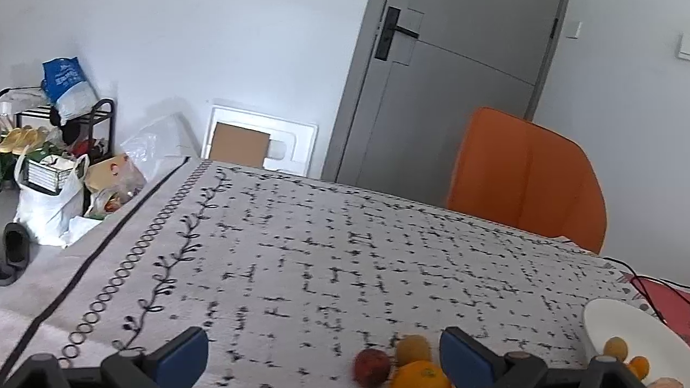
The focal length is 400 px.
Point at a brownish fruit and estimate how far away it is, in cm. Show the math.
Pixel: (373, 365)
Endpoints: (364, 386), (378, 349)
Size in the image = √((378 − 364)² + (386 − 349)²) = 40 px
Real size ≈ 2.5 cm
Depth = focal length × real size ÷ size in the image = 400 × 2.5 ÷ 40 = 25.0 cm
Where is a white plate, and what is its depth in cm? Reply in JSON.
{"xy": [646, 335], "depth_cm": 33.8}
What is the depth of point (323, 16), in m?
1.475
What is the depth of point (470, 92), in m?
1.621
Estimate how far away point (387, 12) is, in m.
1.459
